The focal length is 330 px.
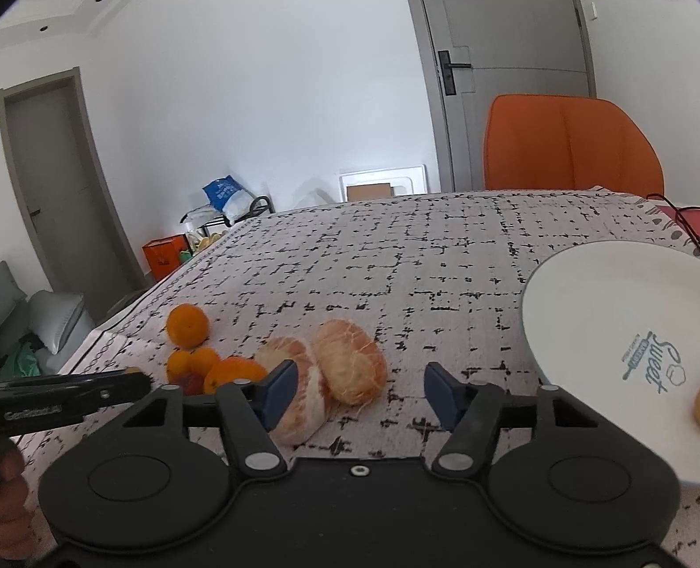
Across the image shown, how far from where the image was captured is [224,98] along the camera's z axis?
5.427 ft

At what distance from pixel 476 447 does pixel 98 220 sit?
2.89 m

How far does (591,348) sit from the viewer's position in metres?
0.16

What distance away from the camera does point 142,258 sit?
2371 millimetres

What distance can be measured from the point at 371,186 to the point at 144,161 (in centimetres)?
173.0

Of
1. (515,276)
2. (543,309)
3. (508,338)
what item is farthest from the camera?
(515,276)

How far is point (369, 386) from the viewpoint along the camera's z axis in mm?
171

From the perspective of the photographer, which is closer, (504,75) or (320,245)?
(320,245)

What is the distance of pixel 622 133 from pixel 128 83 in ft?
9.15

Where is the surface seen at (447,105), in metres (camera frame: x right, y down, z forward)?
(0.470, -0.874, 1.388)

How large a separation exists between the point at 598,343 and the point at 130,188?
2.91 m

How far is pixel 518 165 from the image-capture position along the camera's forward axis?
0.58 m

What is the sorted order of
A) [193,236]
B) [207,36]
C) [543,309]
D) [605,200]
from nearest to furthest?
[543,309], [605,200], [207,36], [193,236]

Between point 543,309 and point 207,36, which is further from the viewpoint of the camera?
point 207,36

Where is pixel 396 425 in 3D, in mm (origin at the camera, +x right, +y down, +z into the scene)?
(25, 75, 163)

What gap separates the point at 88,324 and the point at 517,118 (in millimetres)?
1811

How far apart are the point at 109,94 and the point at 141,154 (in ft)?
2.20

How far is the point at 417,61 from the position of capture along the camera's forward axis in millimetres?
1310

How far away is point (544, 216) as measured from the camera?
13.10 inches

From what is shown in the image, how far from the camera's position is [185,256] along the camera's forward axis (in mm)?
2109

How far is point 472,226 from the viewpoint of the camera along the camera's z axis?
353mm

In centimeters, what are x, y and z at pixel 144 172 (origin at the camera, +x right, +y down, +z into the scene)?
(-156.3, -85.0, 205.0)
